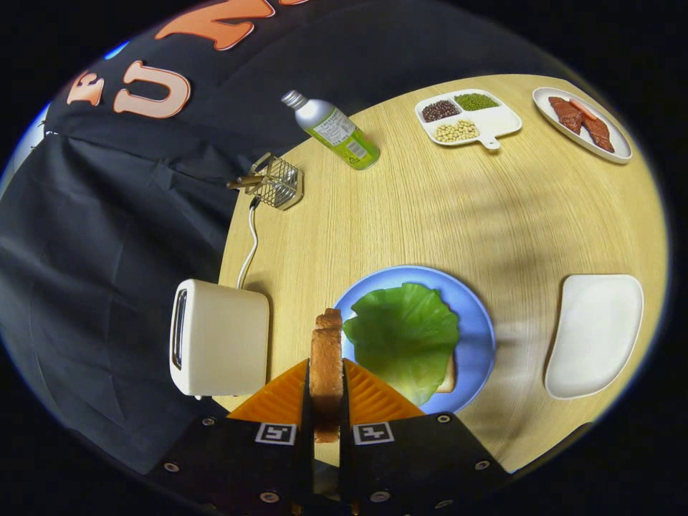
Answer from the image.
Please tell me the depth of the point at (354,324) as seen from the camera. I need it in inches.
11 inches
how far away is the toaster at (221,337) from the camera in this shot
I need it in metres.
0.31 metres
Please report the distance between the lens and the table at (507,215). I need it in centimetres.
22 centimetres
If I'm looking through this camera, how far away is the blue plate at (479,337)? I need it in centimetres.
19 centimetres
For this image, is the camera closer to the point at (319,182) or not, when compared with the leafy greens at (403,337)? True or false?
False
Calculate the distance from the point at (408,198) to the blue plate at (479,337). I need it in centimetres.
22 centimetres
